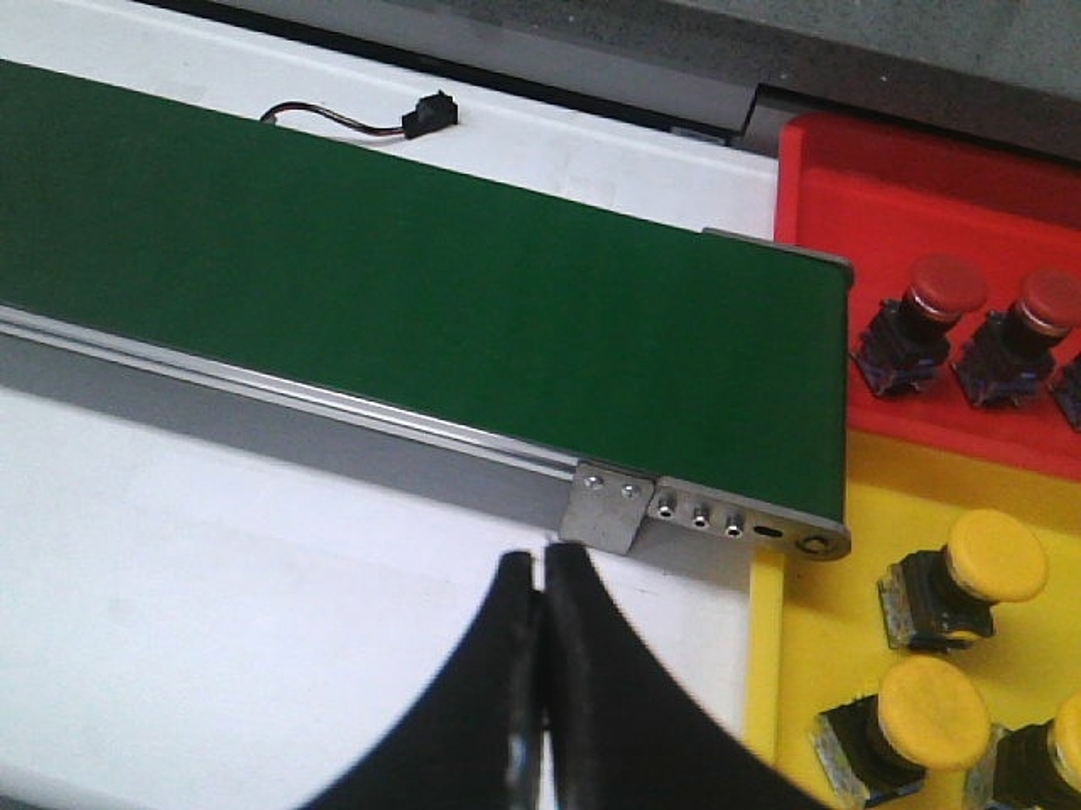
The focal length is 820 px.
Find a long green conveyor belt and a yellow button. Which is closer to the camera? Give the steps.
Long green conveyor belt: pixel (644, 350), depth ≈ 37.9 cm
Yellow button: pixel (933, 712), depth ≈ 29.0 cm
Depths: 29.0 < 37.9
Answer: yellow button
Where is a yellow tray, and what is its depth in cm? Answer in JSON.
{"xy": [820, 653], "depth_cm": 37.4}
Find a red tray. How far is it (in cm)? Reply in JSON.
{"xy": [884, 194], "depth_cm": 56.0}
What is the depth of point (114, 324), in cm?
35.6
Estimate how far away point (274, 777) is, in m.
0.327
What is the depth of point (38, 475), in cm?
38.9
